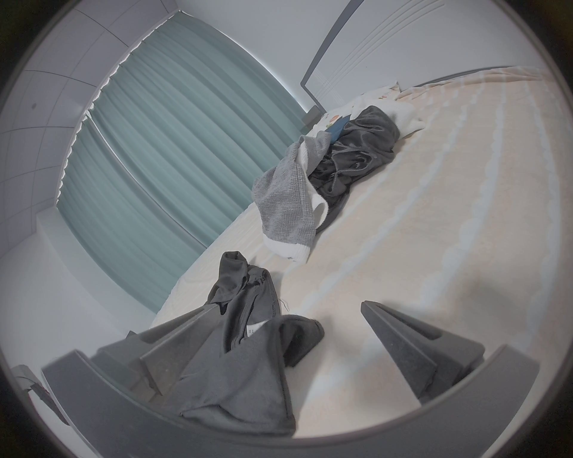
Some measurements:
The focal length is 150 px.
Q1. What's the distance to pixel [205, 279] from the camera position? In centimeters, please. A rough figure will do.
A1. I'd estimate 53 cm.

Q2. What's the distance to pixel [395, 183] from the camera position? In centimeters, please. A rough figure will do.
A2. I'd estimate 18 cm.

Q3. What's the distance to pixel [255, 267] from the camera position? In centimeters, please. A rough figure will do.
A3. I'd estimate 26 cm.

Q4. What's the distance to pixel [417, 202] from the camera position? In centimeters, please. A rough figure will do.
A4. I'd estimate 13 cm.

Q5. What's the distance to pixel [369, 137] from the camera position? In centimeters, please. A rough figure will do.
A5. I'd estimate 21 cm.

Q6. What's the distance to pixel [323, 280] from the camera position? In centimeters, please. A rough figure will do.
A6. I'd estimate 16 cm.

